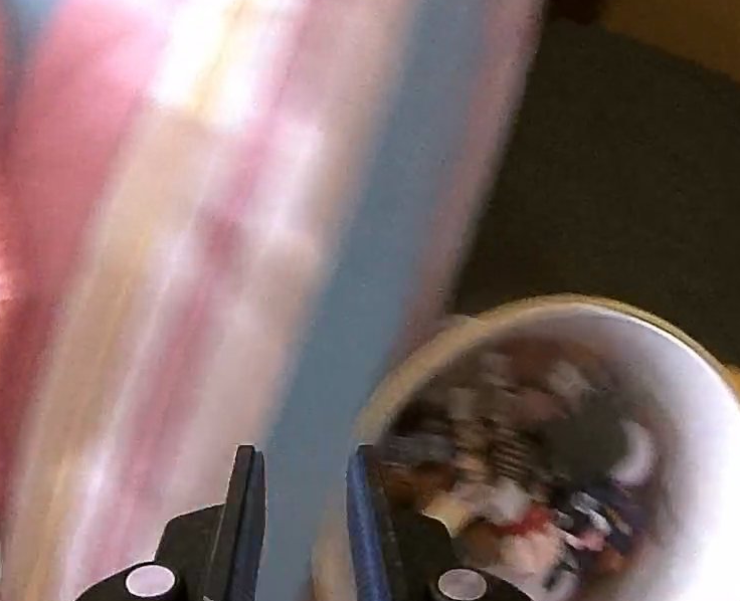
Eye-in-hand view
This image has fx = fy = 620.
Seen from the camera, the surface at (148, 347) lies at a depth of 24 cm.
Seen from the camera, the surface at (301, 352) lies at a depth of 26 cm.
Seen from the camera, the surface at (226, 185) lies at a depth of 25 cm.
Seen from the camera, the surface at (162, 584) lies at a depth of 7 cm.
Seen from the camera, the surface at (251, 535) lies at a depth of 9 cm.
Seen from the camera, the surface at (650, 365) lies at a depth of 35 cm.
